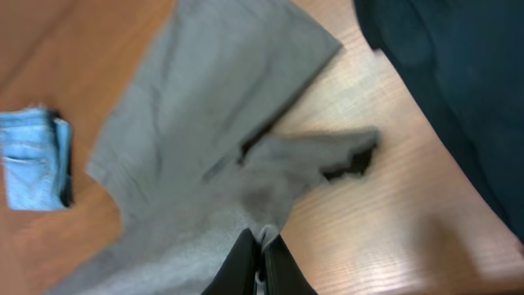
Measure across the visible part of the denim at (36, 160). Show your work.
Real size ≈ 25.0 cm
Endpoints: (36, 108), (36, 210)
Apparent size = 210 − 108 = 102 px
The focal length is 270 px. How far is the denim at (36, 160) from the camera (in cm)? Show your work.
Distance = focal length × real size / apparent size = 270 × 25.0 / 102 = 66.2 cm
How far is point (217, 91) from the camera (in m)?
0.44
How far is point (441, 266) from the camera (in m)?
0.33
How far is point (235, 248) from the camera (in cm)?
7.6
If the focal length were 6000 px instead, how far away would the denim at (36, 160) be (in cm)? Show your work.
Distance = focal length × real size / apparent size = 6000 × 25.0 / 102 = 1470.6 cm
